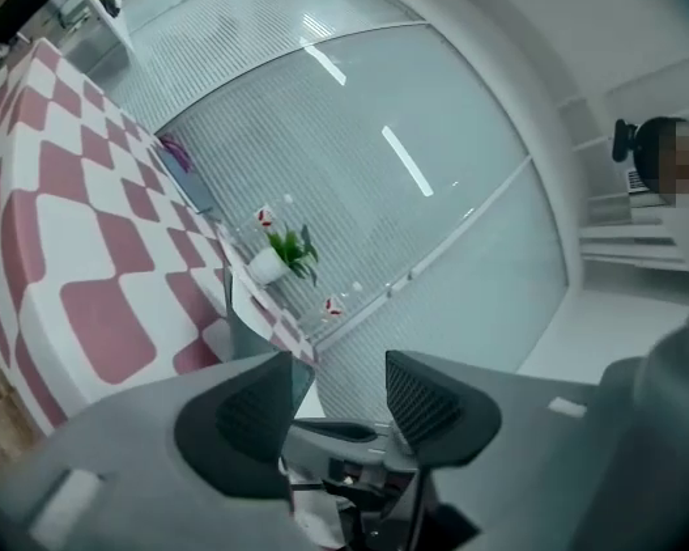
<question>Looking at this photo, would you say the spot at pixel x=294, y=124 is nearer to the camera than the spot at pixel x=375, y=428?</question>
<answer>No</answer>
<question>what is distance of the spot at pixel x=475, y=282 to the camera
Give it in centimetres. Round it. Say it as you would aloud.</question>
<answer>Eighty-six centimetres</answer>
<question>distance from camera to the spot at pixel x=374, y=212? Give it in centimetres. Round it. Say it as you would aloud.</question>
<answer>Seventy-one centimetres</answer>
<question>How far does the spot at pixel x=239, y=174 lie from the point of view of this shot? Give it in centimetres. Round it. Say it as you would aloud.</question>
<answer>Sixty centimetres</answer>
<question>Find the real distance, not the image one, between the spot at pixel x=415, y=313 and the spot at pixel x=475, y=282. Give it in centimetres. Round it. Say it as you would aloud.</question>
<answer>Thirty-six centimetres</answer>
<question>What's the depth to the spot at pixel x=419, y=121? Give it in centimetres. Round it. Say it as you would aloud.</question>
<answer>Seventy centimetres</answer>
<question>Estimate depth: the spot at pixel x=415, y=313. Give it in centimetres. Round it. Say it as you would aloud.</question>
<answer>Eighty centimetres</answer>
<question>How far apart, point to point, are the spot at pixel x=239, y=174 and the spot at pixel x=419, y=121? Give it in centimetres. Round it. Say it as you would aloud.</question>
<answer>Seventy-nine centimetres</answer>
